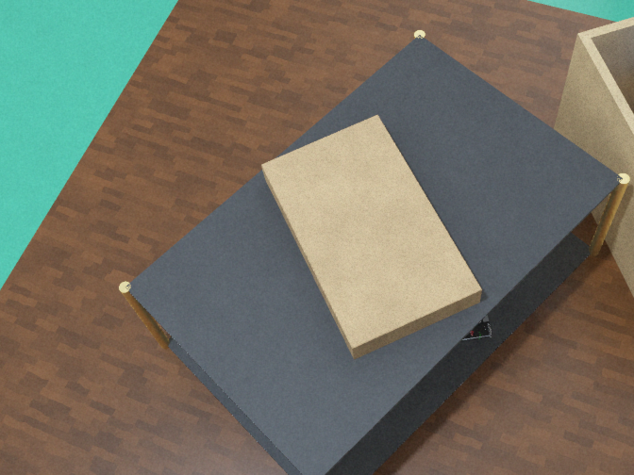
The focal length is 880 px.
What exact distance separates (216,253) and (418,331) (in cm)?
24.9

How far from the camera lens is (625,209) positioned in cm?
109.0

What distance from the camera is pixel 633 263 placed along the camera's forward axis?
3.663 feet

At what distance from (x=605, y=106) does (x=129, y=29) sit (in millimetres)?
1651

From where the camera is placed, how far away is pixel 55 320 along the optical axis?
3.978 feet

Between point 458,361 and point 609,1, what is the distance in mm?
1510

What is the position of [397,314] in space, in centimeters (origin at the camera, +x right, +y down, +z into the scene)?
(8.4, 8.0, 92.7)

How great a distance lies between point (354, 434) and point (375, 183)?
28.1 cm

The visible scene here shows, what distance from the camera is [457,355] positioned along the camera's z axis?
1.130 metres

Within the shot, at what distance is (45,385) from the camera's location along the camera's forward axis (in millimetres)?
1170

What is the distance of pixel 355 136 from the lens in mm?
1033

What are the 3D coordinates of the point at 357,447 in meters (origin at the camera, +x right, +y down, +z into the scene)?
(0.049, 0.258, 1.089)

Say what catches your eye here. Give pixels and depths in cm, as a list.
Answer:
- box (370,237): 97.2 cm

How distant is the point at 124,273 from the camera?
1236 mm

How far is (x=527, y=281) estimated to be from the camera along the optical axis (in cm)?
116.7
